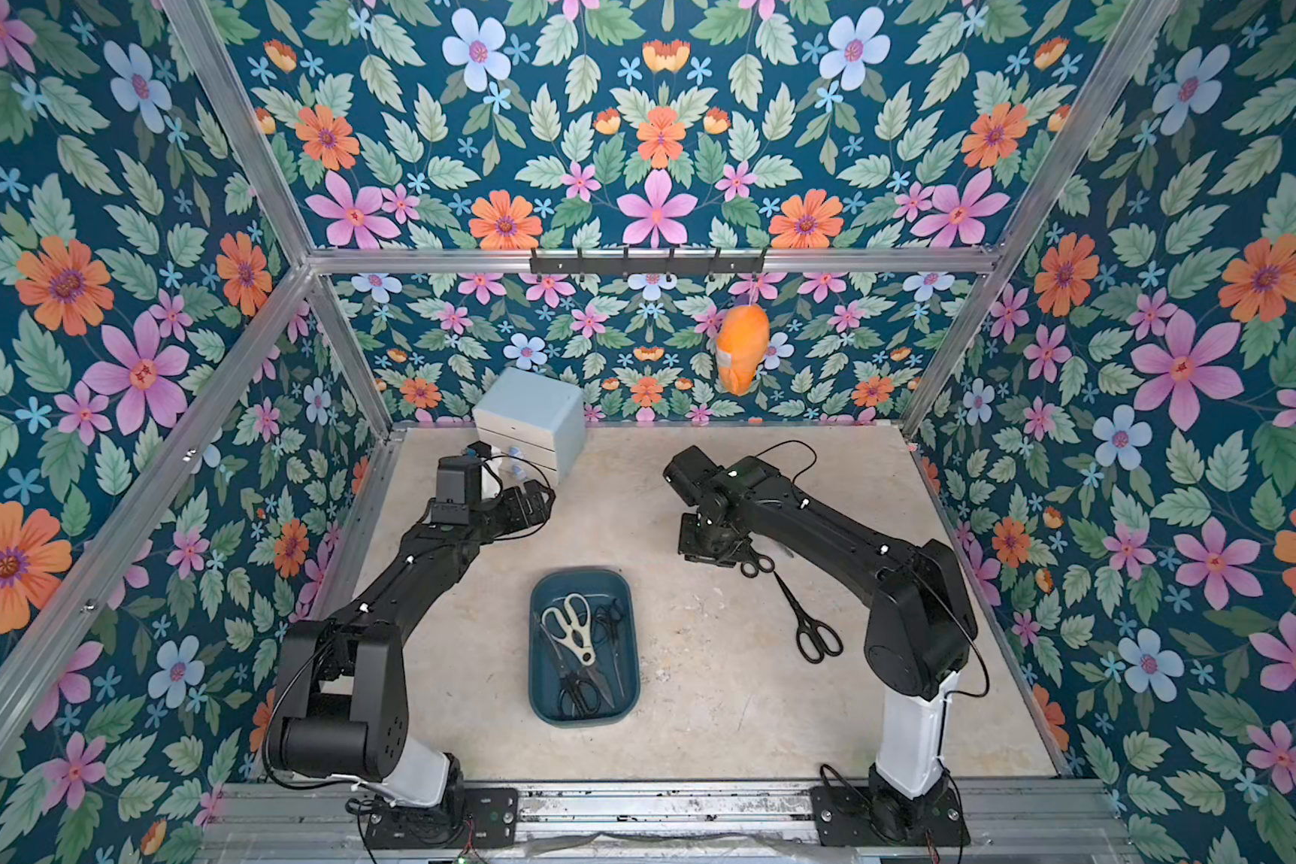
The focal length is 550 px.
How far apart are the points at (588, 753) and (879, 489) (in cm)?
75.8
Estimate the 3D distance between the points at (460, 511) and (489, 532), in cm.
7.9
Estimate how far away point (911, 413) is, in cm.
121.5
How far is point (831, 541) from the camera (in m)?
0.56
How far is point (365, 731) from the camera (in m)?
0.45
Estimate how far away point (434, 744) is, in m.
0.82
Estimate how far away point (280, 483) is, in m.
0.93
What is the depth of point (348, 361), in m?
1.10
